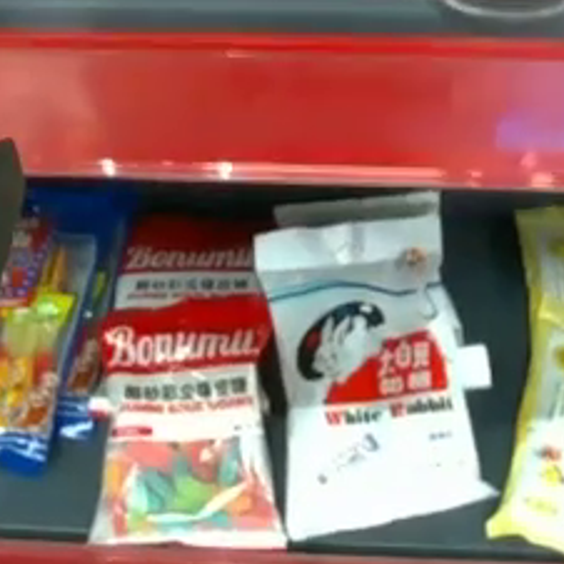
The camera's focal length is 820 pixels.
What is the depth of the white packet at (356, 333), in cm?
58.1
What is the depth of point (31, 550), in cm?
54.3
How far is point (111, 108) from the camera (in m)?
0.293
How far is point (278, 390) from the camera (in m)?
0.586
